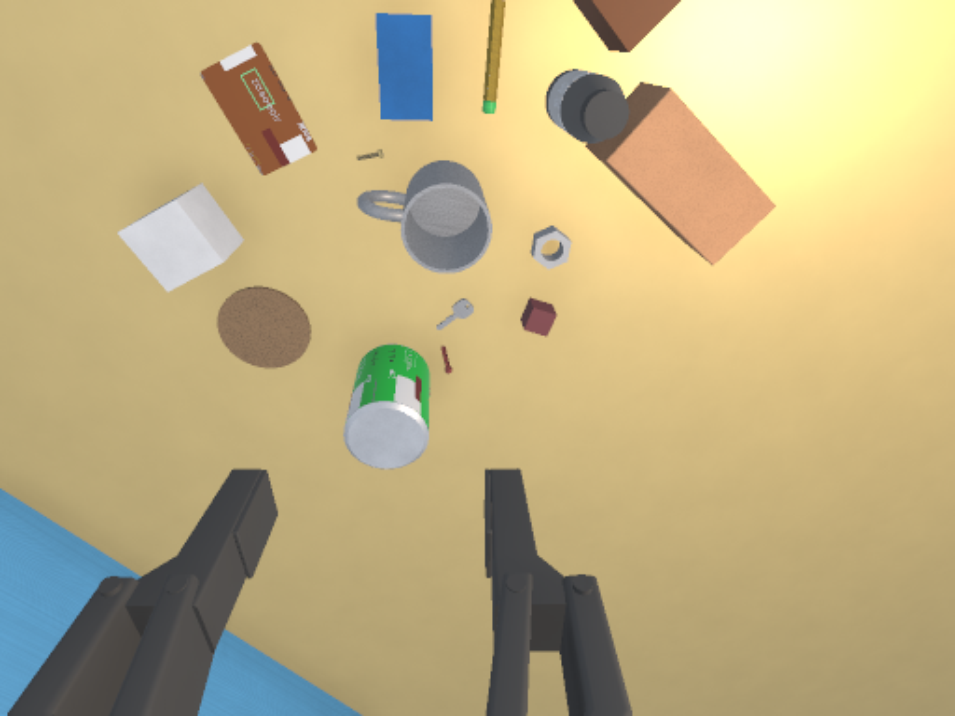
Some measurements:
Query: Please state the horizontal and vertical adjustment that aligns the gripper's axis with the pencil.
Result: right: 4.3 cm, then up: 10.2 cm
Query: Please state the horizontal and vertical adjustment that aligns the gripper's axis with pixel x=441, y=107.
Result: right: 0.1 cm, then up: 6.4 cm
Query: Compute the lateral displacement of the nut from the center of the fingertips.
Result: right: 10.6 cm
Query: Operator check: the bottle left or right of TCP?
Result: right
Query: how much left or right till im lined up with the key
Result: right: 1.2 cm
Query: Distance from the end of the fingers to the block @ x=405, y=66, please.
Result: around 34.0 cm
